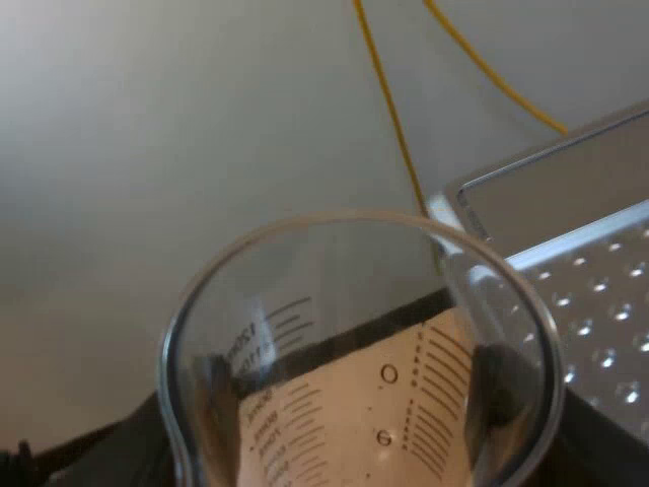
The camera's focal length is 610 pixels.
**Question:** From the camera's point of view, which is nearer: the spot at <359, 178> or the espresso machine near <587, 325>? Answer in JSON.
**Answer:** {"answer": "espresso machine near <587, 325>"}

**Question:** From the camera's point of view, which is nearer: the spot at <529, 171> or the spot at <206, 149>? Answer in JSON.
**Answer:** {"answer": "spot at <529, 171>"}

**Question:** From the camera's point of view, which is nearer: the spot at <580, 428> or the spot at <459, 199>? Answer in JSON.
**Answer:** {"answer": "spot at <580, 428>"}

